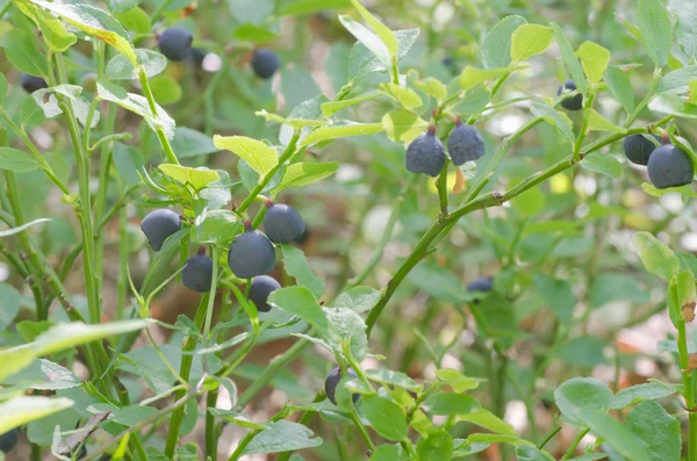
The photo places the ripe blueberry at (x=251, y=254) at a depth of 21.3 centimetres.
